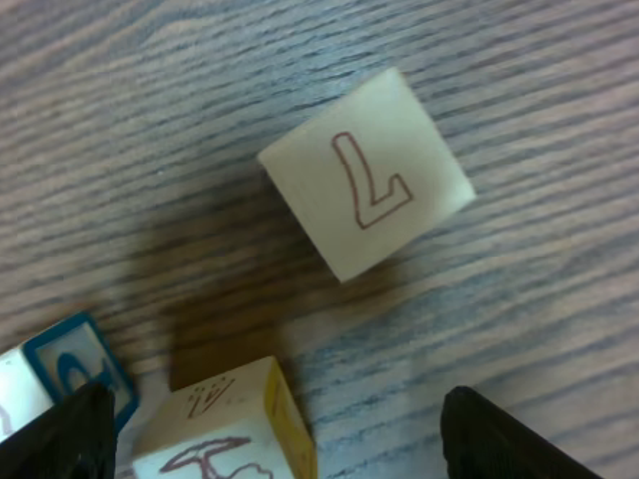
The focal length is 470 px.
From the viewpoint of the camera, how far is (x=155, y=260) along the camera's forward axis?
0.116m

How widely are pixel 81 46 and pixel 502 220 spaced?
111 mm

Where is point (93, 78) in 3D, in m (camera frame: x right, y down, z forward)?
(-0.055, -0.039, 0.111)

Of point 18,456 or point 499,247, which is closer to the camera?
point 18,456

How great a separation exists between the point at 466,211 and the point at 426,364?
40 millimetres

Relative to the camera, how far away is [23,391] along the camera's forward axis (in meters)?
0.089

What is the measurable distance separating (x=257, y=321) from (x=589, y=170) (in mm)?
89

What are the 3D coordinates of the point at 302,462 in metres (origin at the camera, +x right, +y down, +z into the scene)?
(-0.004, 0.049, 0.103)

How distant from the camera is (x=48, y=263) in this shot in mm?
116

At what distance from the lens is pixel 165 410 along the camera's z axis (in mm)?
109

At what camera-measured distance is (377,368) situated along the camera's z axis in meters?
0.121

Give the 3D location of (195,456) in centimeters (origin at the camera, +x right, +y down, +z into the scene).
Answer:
(-2.4, 4.3, 9.1)

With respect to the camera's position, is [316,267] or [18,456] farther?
[316,267]

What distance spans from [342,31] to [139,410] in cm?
10.9

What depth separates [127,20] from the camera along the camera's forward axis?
10.9 centimetres

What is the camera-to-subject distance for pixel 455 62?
0.112 m

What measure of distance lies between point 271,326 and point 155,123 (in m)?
0.058

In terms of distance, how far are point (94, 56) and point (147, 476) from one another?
0.096 metres

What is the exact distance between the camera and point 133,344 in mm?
119

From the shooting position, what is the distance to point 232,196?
115 millimetres
